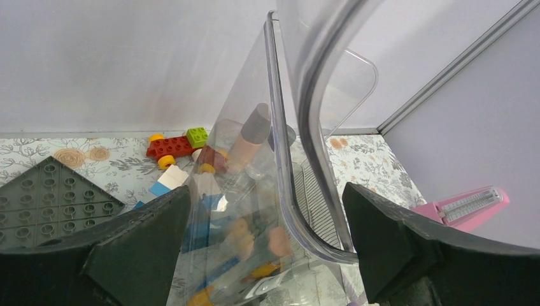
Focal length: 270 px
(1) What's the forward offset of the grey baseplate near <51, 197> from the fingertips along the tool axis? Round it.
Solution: Approx. 4 inches
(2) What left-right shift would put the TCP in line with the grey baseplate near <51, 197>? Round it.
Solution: Left: 12 inches
